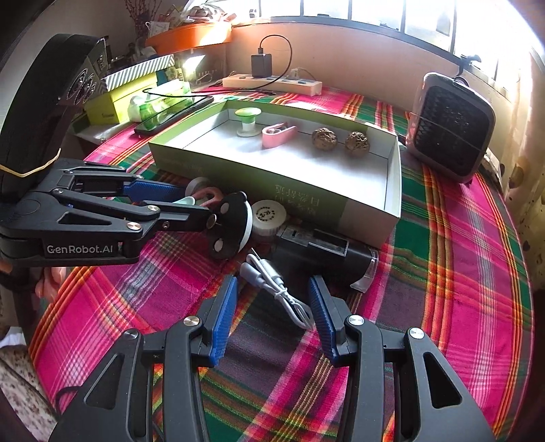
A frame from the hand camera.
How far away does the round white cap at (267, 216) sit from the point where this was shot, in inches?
I'd say 5.5 in.

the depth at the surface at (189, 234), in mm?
Around 155 mm.

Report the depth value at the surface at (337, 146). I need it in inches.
Somewhere near 9.1 in.

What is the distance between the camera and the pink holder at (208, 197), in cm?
The pink holder at (208, 197) sits about 15.8 cm away.

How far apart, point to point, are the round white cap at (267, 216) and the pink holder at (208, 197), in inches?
~2.1 in

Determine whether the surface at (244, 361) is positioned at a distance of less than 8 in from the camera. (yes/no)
yes

